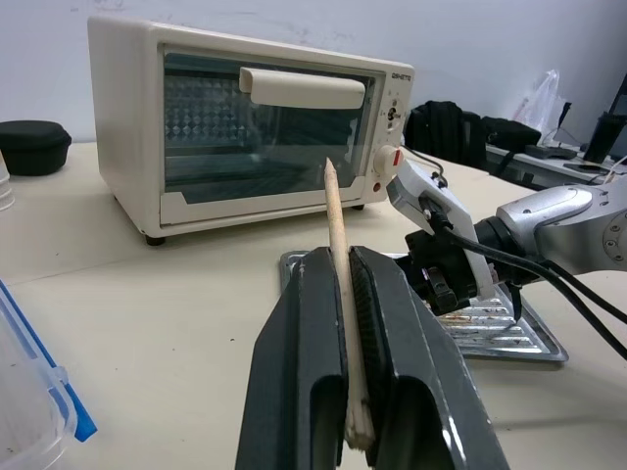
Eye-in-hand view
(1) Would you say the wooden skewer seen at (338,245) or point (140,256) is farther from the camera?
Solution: Point (140,256), by depth.
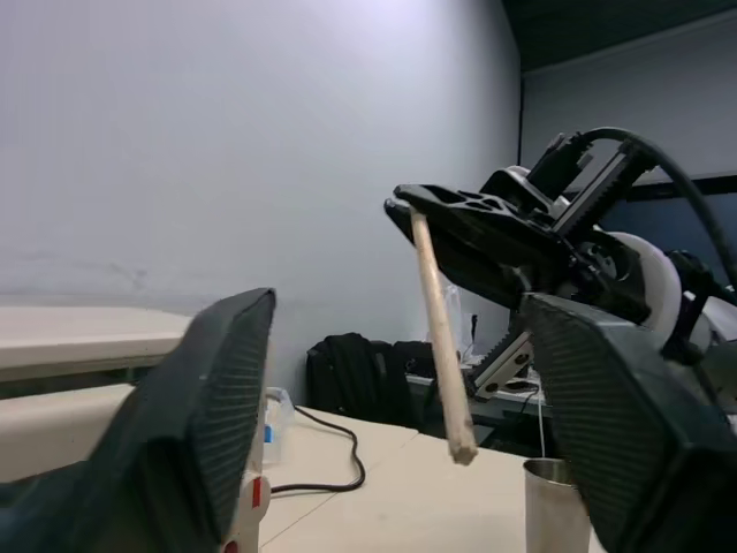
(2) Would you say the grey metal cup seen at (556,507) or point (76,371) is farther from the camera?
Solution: The grey metal cup seen at (556,507), by depth.
